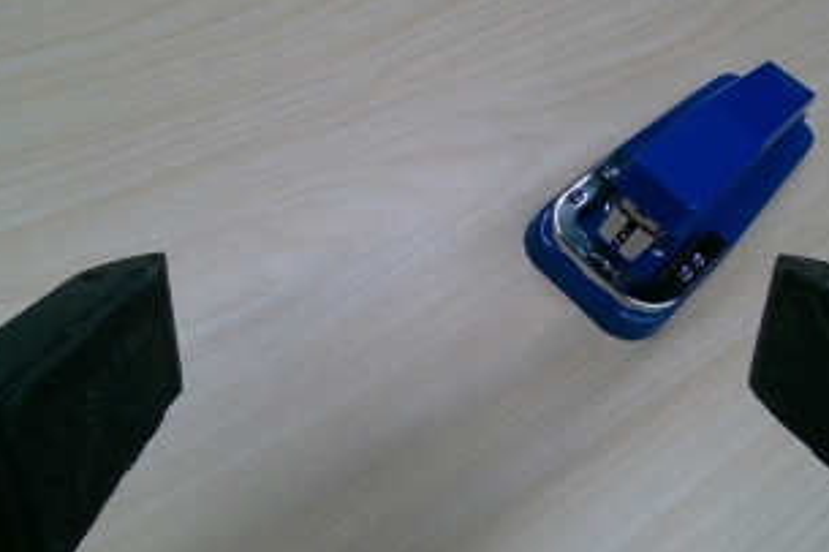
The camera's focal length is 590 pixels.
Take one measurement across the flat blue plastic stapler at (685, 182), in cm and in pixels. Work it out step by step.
Real size ≈ 11.7 cm
Edge pixels: (570, 298), (791, 77)
Size in pixels = √((791 - 570)² + (298 - 77)²) = 313 px
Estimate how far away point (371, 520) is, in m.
0.172
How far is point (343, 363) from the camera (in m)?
0.192
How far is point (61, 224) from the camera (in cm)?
20.3
